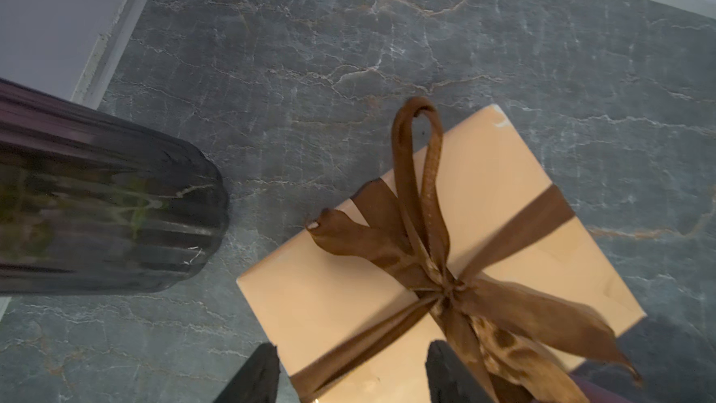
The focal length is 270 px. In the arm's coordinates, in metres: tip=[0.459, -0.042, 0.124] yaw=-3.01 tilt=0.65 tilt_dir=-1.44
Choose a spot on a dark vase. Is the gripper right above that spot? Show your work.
Dark vase: at (80, 217)
Spot straight below the gripper: (346, 326)
Error right in the picture ≈ -0.114 m
Error up in the picture ≈ 0.048 m
Picture right, in the arm's axes = (cos(yaw), sin(yaw)) = (cos(-3.01), sin(-3.01)) = (-0.991, -0.131)
Picture up, in the arm's axes = (-sin(yaw), cos(yaw)) = (0.131, -0.991)
Move = error right × picture right + error up × picture up = -0.114 × (-0.991, -0.131) + 0.048 × (0.131, -0.991) = (0.119, -0.033) m
Target = tip + move = (0.459, -0.042) + (0.119, -0.033) = (0.578, -0.075) m
Distance to move = √(0.119² + (-0.033)²) = 0.123 m
Lined up (within 0.02 m)? 0.123 ≥ 0.02, so no
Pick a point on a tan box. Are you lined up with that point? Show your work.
Tan box: at (324, 301)
Spot straight below the gripper: (346, 326)
Error right in the picture ≈ -0.012 m
Error up in the picture ≈ 0.012 m
Picture right, in the arm's axes = (cos(yaw), sin(yaw)) = (cos(-3.01), sin(-3.01)) = (-0.991, -0.131)
Picture up, in the arm's axes = (-sin(yaw), cos(yaw)) = (0.131, -0.991)
Move = error right × picture right + error up × picture up = -0.012 × (-0.991, -0.131) + 0.012 × (0.131, -0.991) = (0.013, -0.010) m
Target = tip + move = (0.459, -0.042) + (0.013, -0.010) = (0.472, -0.052) m
Distance to move = √(0.013² + (-0.010)²) = 0.016 m
Lined up (within 0.02 m)? 0.016 < 0.02, so yes
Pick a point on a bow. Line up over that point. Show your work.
Bow: at (439, 289)
Spot straight below the gripper: (346, 326)
Error right in the picture ≈ 0.045 m
Error up in the picture ≈ 0.018 m
Picture right, in the arm's axes = (cos(yaw), sin(yaw)) = (cos(-3.01), sin(-3.01)) = (-0.991, -0.131)
Picture up, in the arm's axes = (-sin(yaw), cos(yaw)) = (0.131, -0.991)
Move = error right × picture right + error up × picture up = 0.045 × (-0.991, -0.131) + 0.018 × (0.131, -0.991) = (-0.042, -0.024) m
Target = tip + move = (0.459, -0.042) + (-0.042, -0.024) = (0.417, -0.066) m
Distance to move = √((-0.042)² + (-0.024)²) = 0.048 m
Lined up already (within 0.02 m)? 0.048 ≥ 0.02, so no
